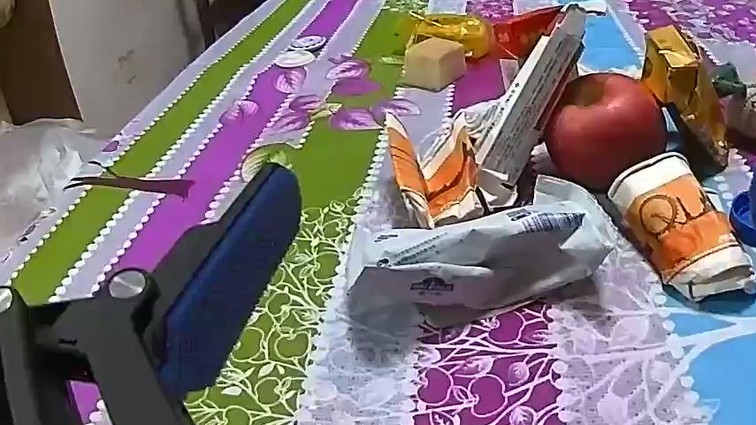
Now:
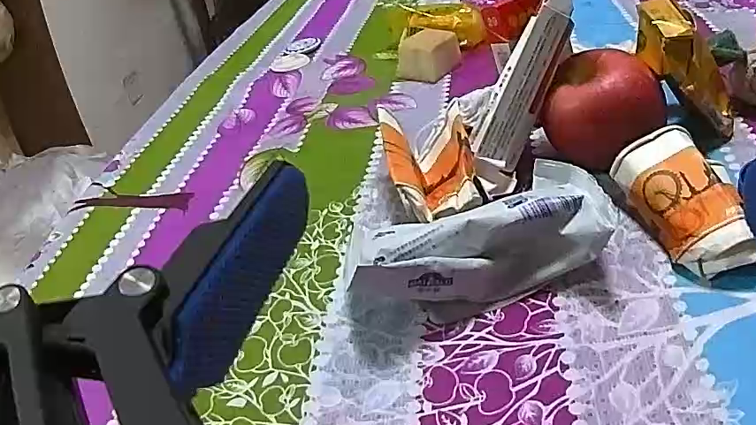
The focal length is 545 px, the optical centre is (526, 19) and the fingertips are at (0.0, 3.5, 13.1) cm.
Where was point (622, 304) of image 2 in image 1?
[614, 320]
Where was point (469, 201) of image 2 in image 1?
[472, 211]
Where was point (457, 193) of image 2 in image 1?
[459, 202]
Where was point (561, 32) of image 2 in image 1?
[571, 54]
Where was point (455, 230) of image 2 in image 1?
[459, 238]
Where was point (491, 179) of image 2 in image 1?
[492, 191]
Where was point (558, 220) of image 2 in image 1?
[558, 235]
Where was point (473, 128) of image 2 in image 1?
[477, 140]
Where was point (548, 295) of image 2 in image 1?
[542, 307]
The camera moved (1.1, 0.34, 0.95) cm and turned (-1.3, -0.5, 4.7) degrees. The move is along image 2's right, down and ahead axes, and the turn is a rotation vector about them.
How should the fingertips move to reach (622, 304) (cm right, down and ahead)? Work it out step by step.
Same point in image 1: (614, 320)
Lens distortion: too large to triangulate
Estimated depth ≈ 22.1 cm
Right of the camera ≈ 4.4 cm
Down from the camera ≈ 13.0 cm
Offset = (right, down, depth) - fingertips = (4.4, 13.0, 22.1) - (0.0, 3.5, 13.1) = (4.4, 9.5, 9.0) cm
Between the fingers? no
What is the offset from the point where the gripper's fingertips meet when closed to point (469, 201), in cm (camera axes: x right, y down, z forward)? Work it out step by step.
Same point in image 1: (472, 211)
Lens distortion: small
With the camera's turn undone = (472, 211) rotated by (1.3, 0.5, -4.7) degrees = (492, 201)
Parallax in x = 492 - 469 = 23 px
Pixels from centre = 492 - 526 = -34 px
Depth = (focal length × move right - pixels from centre × move ahead) / parallax = (545 × 1.1 - (-34) × 0.95) / 23 = (599.5 - (-32.3)) / 23 = 631.8 / 23 = 27.5 cm
Right of the camera ≈ -3.0 cm
Down from the camera ≈ 9.7 cm
Offset = (right, down, depth) - fingertips = (-3.0, 9.7, 27.5) - (0.0, 3.5, 13.1) = (-3.0, 6.2, 14.4) cm
Between the fingers? no
